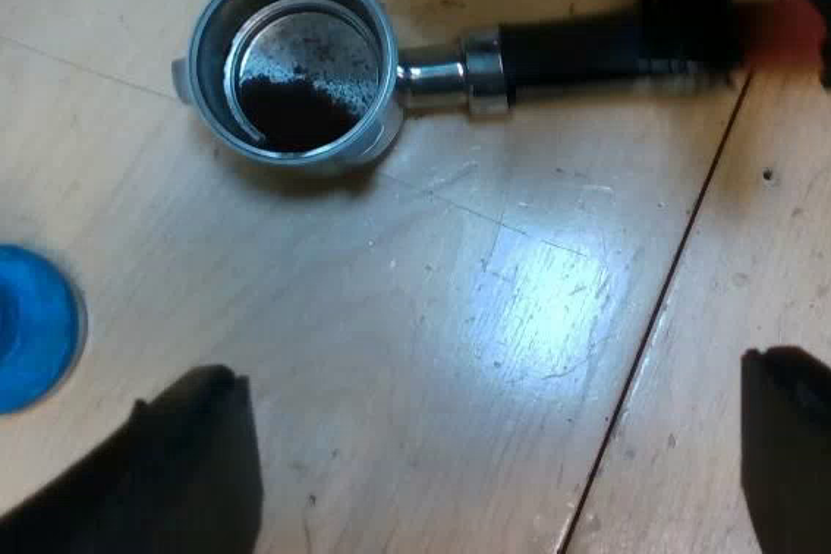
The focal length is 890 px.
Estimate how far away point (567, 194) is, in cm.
28.3
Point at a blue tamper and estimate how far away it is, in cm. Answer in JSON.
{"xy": [30, 327], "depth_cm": 25.4}
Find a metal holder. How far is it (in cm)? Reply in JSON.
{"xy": [293, 71], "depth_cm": 27.4}
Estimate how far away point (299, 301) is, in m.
0.28
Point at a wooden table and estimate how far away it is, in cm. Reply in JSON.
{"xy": [557, 290], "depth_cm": 27.7}
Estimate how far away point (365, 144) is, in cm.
25.7
